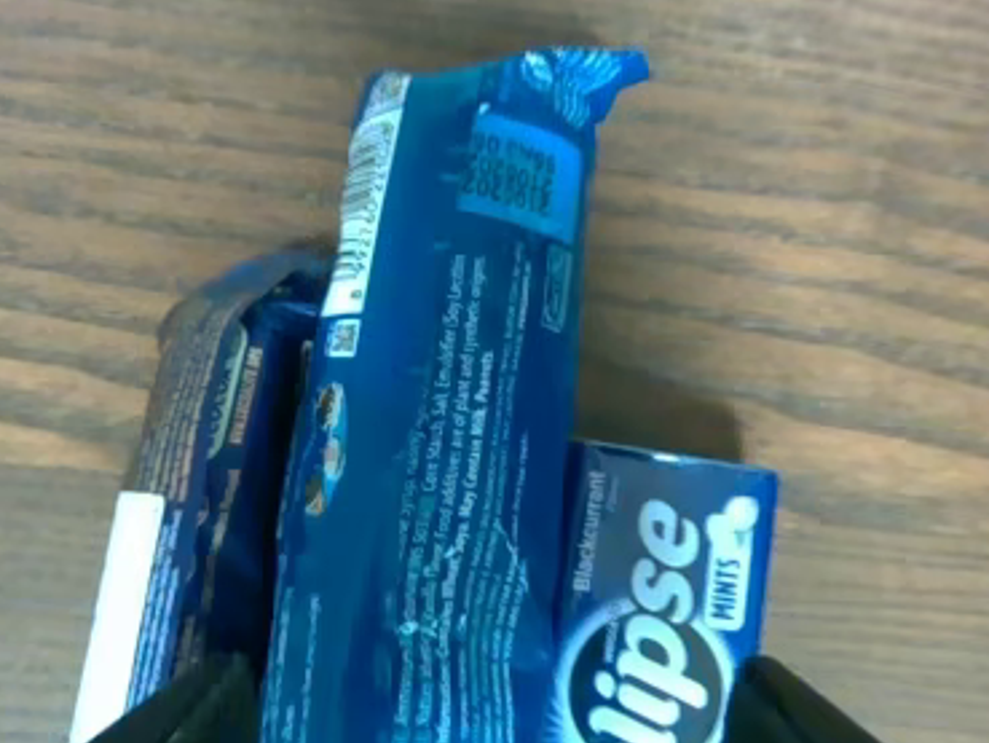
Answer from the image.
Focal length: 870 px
To slide the blue packet located at (419, 505) toward the blue Eclipse gum pack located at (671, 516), which way should I push it, right or left, from the camera's view? Answer: Right
From the camera's view, which side of the blue packet located at (419, 505) should you push, left or right, to slide it away from the blue Eclipse gum pack? Answer: Right
